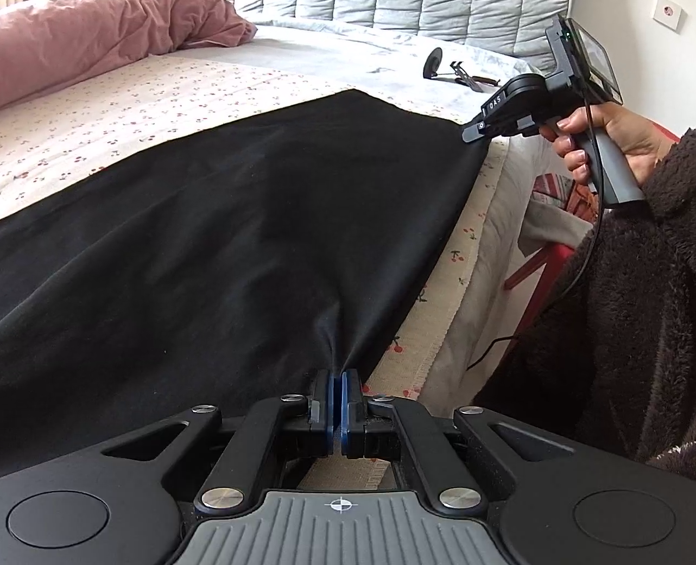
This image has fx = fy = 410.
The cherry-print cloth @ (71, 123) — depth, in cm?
Close to 40.5 centimeters.

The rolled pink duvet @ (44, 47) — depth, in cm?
Close to 48.1 centimeters.

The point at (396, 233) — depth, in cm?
Close to 26.5 centimeters.

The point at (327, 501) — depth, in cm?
Close to 6.0 centimeters.

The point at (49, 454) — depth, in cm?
Close to 12.1 centimeters.

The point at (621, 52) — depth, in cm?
Close to 79.9 centimeters.

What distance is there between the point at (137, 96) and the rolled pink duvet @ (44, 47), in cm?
~27.8 centimeters

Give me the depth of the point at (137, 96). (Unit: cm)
Roughly 49.6 centimeters.

